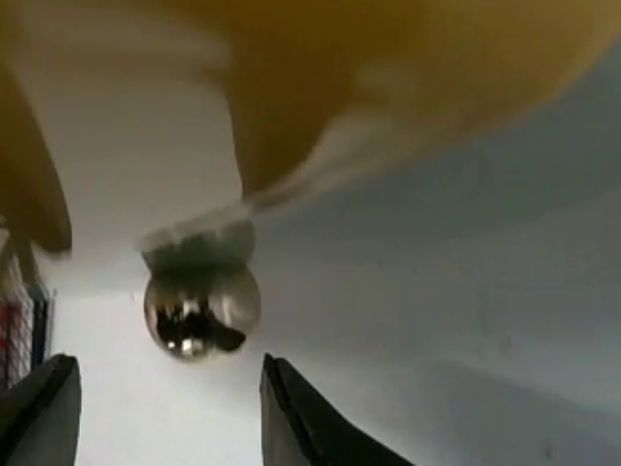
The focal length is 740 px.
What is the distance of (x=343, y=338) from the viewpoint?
0.654 ft

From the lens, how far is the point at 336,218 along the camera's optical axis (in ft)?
0.659

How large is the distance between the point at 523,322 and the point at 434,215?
0.032 meters

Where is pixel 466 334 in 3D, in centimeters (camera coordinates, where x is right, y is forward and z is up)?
(3.4, 16.7, -2.2)

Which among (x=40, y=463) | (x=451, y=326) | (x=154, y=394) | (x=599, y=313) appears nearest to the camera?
(x=40, y=463)

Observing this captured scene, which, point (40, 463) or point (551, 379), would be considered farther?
point (551, 379)

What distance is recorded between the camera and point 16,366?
0.433 m

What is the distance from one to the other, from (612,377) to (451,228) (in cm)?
4.6

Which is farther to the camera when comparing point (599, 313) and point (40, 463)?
point (599, 313)

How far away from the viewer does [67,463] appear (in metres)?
0.125

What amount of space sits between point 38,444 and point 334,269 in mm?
111

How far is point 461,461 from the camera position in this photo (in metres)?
0.168

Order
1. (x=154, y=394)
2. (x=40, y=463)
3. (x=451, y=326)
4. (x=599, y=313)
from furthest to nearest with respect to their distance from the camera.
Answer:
1. (x=154, y=394)
2. (x=451, y=326)
3. (x=599, y=313)
4. (x=40, y=463)

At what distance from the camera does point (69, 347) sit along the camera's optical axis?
1.211 ft

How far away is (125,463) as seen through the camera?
12.35 inches

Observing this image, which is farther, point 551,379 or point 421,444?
point 421,444

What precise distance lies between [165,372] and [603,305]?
181 mm

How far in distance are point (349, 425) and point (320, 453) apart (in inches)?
0.54

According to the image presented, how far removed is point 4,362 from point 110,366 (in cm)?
16.8

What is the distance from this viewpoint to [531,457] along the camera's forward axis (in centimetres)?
15.4

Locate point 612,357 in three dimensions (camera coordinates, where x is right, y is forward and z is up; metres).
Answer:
(0.054, 0.141, -0.023)

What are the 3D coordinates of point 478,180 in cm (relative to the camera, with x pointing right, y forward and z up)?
(3.5, 16.5, 1.1)

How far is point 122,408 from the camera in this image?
317 mm
